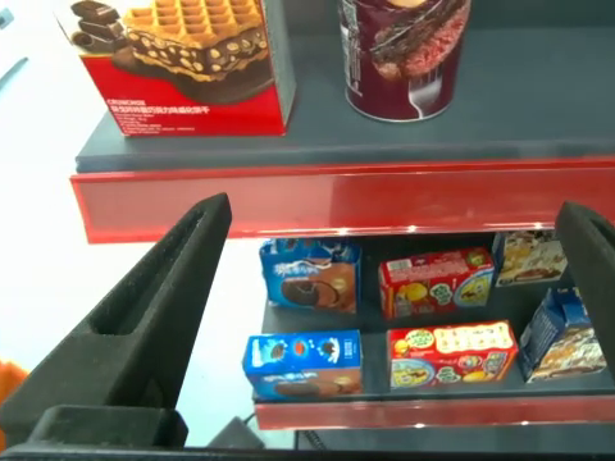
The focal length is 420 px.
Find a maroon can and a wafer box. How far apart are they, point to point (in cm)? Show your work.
Maroon can: pixel (401, 33), depth ~ 20.8 cm
Wafer box: pixel (187, 58), depth ~ 20.6 cm
Offset across the image ~ 10.7 cm
Depth offset = 20.8 - 20.6 = 0.2 cm
Distance = sqrt(offset across the image**2 + depth offset**2) = sqrt(10.7**2 + 0.2**2) = 10.7 cm
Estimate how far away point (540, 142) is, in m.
0.227
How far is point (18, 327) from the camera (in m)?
1.252
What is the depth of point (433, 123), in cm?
24.2
